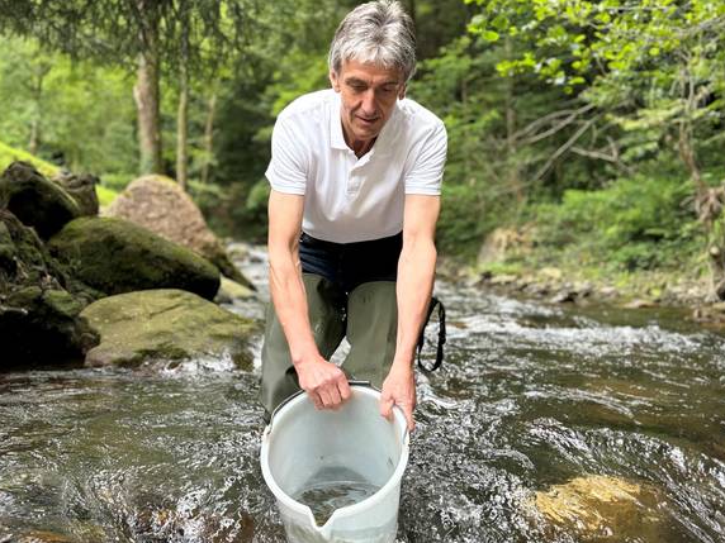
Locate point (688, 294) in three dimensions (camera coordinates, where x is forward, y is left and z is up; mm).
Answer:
(9153, -4402, -304)

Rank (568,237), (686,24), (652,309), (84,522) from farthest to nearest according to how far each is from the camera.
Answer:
(568,237), (652,309), (686,24), (84,522)

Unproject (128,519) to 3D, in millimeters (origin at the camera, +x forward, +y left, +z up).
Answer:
(2300, 795, -843)

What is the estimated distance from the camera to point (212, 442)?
10.1 feet

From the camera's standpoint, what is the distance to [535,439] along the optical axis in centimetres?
322

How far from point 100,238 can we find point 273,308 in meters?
3.84

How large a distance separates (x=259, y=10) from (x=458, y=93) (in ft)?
36.4

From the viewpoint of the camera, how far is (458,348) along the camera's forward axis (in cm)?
561

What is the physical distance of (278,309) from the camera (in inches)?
90.4

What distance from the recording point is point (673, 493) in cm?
272

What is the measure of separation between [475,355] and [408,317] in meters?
3.12

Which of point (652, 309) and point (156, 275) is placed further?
point (652, 309)

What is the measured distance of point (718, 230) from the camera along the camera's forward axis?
27.6 feet

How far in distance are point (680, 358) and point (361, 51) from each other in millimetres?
4204

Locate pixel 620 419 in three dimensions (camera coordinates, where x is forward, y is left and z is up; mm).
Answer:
(3532, -1336, -767)

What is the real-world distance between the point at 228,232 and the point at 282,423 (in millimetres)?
25234

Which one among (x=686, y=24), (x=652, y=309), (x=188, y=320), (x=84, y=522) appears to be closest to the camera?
(x=84, y=522)

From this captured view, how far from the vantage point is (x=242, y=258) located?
650 inches

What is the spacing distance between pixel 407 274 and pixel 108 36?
202 inches

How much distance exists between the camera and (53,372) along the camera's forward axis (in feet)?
13.7

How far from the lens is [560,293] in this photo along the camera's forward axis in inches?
421

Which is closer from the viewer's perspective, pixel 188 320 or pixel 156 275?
pixel 188 320

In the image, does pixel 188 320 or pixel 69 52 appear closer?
pixel 188 320
